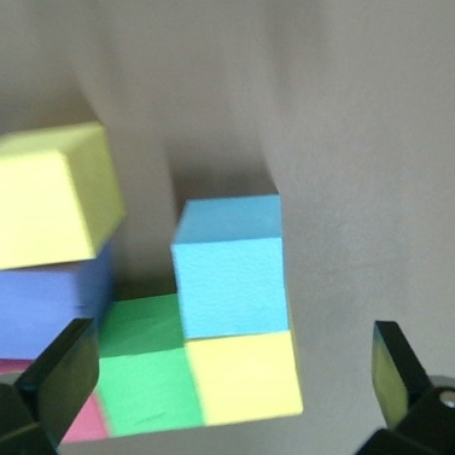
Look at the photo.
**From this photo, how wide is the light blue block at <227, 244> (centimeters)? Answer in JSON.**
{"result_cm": 5.3}

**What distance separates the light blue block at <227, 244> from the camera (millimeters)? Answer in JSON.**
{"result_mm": 228}

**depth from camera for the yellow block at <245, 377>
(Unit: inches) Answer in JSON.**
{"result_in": 10.0}

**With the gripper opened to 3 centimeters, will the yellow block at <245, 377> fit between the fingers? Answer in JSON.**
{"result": false}

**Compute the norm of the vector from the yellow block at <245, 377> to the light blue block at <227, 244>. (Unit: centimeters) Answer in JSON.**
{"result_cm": 8.2}

